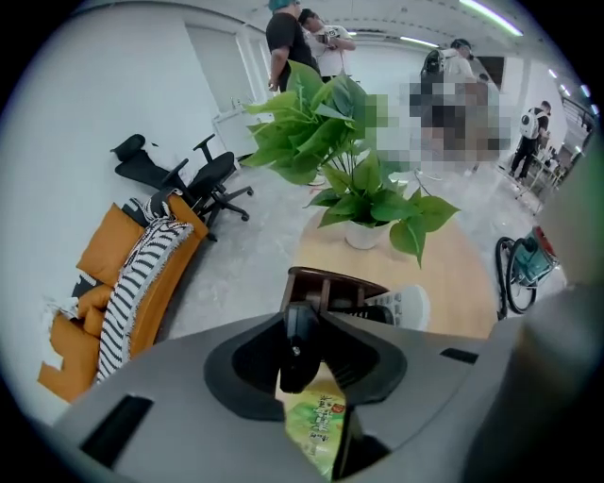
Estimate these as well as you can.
Prompt: I'd like to know the distance between the dark wooden rack at [323, 280] and the remote control at [403, 307]. I need it in m. Format: JSON
Response: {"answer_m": 0.099}

Prompt: I'd like to know the distance between pixel [245, 227] and pixel [240, 152]. I need it in m. Format: JSON
Response: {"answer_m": 1.399}

Prompt: I'd like to know the distance between pixel [235, 189] and pixel [316, 147]. I need it in m. Format: JSON
Response: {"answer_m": 1.740}

